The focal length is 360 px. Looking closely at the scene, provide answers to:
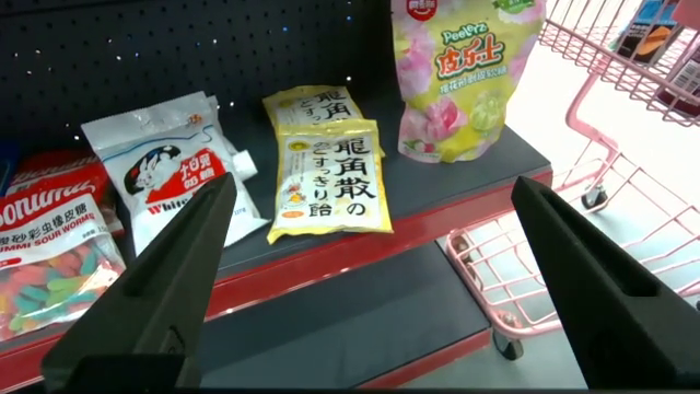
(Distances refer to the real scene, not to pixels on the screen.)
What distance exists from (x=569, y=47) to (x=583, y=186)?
0.72m

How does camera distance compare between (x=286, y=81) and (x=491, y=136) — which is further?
(x=286, y=81)

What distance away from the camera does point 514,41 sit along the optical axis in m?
0.40

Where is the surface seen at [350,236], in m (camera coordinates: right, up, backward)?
(0.002, -0.036, -0.394)

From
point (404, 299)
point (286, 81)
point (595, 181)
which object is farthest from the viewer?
point (595, 181)

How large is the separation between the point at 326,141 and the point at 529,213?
14.78 inches

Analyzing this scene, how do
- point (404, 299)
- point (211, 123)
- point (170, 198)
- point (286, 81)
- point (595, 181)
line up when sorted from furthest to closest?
point (595, 181) > point (404, 299) > point (286, 81) > point (211, 123) > point (170, 198)

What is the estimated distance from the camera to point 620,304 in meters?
0.08

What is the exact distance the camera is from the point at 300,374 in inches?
26.74

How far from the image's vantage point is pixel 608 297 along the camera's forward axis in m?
0.08

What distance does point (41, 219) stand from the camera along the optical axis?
13.94 inches

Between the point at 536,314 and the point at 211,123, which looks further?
the point at 536,314

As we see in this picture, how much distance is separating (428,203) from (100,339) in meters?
0.39

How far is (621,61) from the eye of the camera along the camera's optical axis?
1.306 feet

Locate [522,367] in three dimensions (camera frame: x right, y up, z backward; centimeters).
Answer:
(38.8, -36.4, -79.9)

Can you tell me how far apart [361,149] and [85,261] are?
1.043 ft

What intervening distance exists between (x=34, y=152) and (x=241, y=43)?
31.5 centimetres

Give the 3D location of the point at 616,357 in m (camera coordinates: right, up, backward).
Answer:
(0.058, -0.033, -0.078)

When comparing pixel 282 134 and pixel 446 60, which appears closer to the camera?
pixel 446 60

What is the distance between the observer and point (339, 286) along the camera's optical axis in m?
0.79

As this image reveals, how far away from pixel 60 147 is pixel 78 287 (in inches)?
10.30

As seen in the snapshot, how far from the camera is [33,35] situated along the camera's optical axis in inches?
15.90

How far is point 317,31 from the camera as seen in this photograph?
526 millimetres
